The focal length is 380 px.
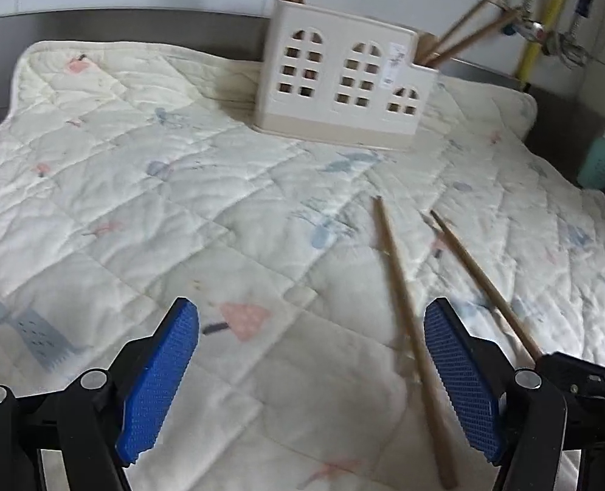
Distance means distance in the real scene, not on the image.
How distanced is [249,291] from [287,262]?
0.036 metres

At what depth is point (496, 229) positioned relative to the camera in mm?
326

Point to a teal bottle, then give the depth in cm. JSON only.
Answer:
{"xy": [604, 156], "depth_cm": 47.0}

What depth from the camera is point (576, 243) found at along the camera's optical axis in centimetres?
33.5

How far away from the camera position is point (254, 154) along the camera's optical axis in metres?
0.343

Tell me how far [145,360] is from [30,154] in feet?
0.984

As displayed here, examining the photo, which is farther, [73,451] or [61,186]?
[61,186]

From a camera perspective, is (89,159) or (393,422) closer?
(393,422)

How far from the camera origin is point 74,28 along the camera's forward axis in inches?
12.87

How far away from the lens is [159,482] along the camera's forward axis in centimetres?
12.2

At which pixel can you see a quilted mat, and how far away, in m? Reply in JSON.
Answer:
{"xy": [127, 208], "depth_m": 0.245}

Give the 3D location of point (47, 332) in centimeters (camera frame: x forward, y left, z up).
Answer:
(15.6, 13.0, -4.8)

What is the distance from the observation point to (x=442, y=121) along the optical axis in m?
0.509

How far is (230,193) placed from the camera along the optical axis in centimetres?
28.5

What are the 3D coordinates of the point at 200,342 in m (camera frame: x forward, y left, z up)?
(0.180, 0.051, -0.049)

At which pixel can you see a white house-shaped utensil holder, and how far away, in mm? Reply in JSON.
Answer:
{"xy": [346, 80], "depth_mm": 358}

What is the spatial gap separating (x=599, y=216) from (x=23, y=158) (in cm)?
68.1

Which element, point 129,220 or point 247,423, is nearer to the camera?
point 247,423

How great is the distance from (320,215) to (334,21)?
0.194 metres

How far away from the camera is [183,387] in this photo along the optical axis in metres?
0.159
